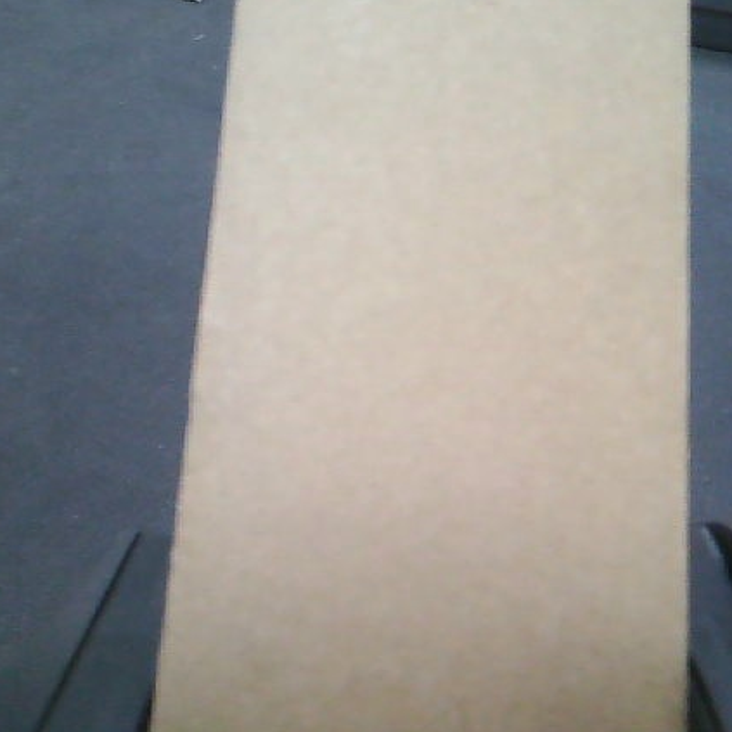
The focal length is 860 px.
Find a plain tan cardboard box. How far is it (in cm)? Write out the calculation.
Pixel: (431, 582)
Opposite edges: (194, 378), (685, 379)
Apparent size = sqrt((685 - 194)**2 + (379 - 378)**2) = 491 px
True size ~ 4.6 cm
Depth = focal length * true size / apparent size = 860 * 4.6 / 491 = 8.1 cm
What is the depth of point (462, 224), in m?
0.083
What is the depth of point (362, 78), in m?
0.087
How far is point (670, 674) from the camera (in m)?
0.076
